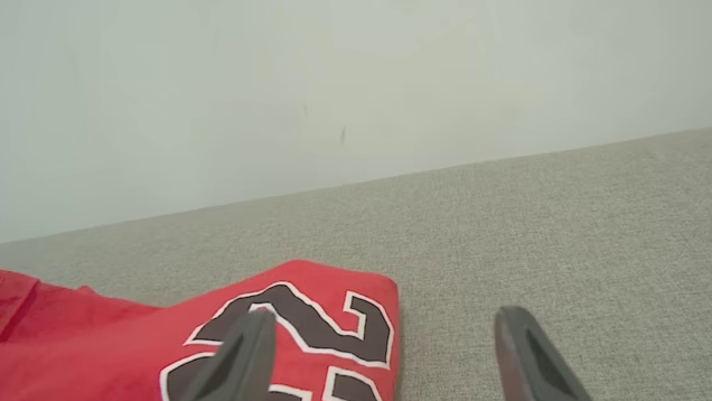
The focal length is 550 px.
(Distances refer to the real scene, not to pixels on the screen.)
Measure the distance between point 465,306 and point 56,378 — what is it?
179 mm

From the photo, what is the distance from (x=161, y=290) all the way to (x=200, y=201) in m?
0.347

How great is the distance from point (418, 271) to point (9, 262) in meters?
0.366

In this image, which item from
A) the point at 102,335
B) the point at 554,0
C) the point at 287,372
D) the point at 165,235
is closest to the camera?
the point at 287,372

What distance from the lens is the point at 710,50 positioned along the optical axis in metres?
0.541

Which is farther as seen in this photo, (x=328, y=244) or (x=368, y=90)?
(x=368, y=90)

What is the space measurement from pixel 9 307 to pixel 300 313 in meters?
0.146

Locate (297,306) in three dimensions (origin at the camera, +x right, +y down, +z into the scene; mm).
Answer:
(-25, 44, 227)

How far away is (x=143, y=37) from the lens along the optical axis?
628mm

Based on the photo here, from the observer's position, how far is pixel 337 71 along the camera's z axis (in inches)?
23.95

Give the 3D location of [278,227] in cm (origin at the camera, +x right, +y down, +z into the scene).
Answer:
(-5.6, 2.0, 40.3)

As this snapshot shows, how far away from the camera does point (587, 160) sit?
0.405 m

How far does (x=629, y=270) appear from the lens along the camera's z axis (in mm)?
258

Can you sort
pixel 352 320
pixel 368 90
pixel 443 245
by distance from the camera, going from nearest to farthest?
pixel 352 320
pixel 443 245
pixel 368 90

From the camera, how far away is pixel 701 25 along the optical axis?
21.08 inches

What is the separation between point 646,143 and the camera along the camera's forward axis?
423 millimetres

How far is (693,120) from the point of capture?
56.4 centimetres

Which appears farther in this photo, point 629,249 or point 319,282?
point 629,249

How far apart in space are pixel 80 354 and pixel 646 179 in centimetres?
33.4

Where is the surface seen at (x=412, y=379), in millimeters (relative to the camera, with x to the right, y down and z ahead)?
(24, 76, 227)

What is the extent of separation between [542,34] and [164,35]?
0.385 metres

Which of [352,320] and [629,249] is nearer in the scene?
[352,320]

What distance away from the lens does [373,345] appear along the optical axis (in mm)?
212
